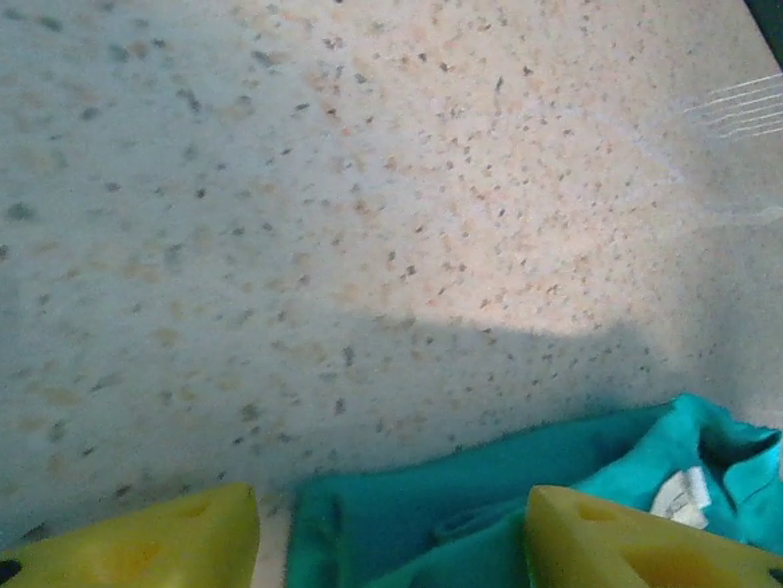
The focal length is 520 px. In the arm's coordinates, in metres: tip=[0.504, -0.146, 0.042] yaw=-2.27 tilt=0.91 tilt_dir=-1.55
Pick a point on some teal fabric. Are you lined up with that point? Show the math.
Teal fabric: pixel (408, 583)
Going straight down, the gripper lands at: (327, 492)
Error right in the image ≈ 0.000 m
Error up in the image ≈ -0.011 m
Image right, in the arm's axes = (cos(yaw), sin(yaw)) = (cos(-2.27), sin(-2.27)) = (-0.644, -0.765)
Image up, in the arm's axes = (-sin(yaw), cos(yaw)) = (0.765, -0.644)
Move = error right × image right + error up × image up = 0.000 × (-0.644, -0.765) + (-0.011) × (0.765, -0.644) = (-0.008, 0.007) m
New position = tip + move = (0.504, -0.146) + (-0.008, 0.007) = (0.496, -0.139) m
Length of the move = √((-0.008)² + 0.007²) = 0.011 m
Lined up (within 0.02 m)? 0.011 < 0.02, so yes
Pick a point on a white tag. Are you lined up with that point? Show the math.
White tag: pixel (683, 496)
Going straight down, the gripper lands at: (327, 492)
Error right in the image ≈ 0.096 m
Error up in the image ≈ -0.011 m
Image right, in the arm's axes = (cos(yaw), sin(yaw)) = (cos(-2.27), sin(-2.27)) = (-0.644, -0.765)
Image up, in the arm's axes = (-sin(yaw), cos(yaw)) = (0.765, -0.644)
Move = error right × image right + error up × image up = 0.096 × (-0.644, -0.765) + (-0.011) × (0.765, -0.644) = (-0.070, -0.066) m
New position = tip + move = (0.504, -0.146) + (-0.070, -0.066) = (0.434, -0.212) m
Length of the move = √((-0.070)² + (-0.066)²) = 0.096 m
Lined up (within 0.02 m)? 0.096 ≥ 0.02, so no
